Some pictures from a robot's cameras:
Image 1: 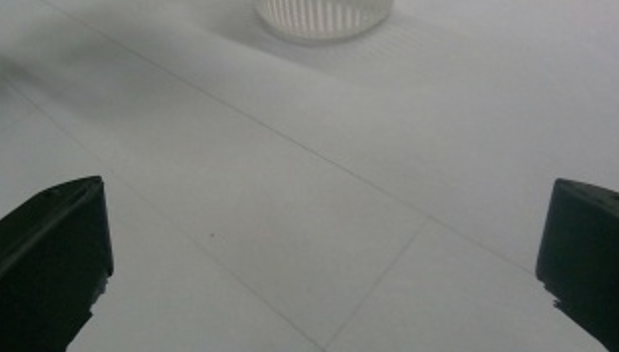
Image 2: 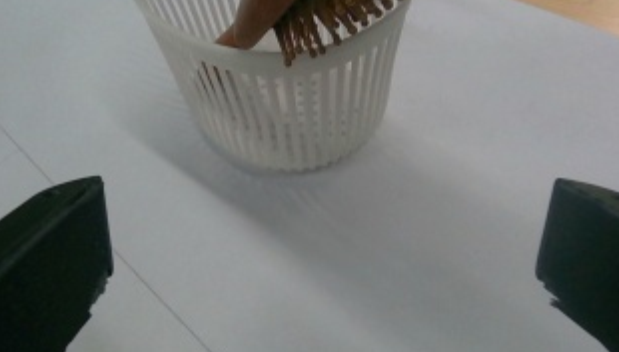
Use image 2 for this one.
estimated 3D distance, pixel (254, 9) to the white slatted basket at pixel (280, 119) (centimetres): 5.7
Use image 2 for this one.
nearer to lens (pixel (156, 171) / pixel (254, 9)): pixel (254, 9)
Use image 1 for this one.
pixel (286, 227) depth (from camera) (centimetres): 24.9
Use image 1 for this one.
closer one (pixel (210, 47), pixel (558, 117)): pixel (558, 117)
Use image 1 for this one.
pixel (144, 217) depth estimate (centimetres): 26.4
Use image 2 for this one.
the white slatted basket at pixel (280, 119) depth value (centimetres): 20.0
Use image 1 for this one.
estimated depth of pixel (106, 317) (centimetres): 22.5
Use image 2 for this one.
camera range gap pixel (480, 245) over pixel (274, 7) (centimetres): 6.8
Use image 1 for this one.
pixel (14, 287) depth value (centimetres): 5.8
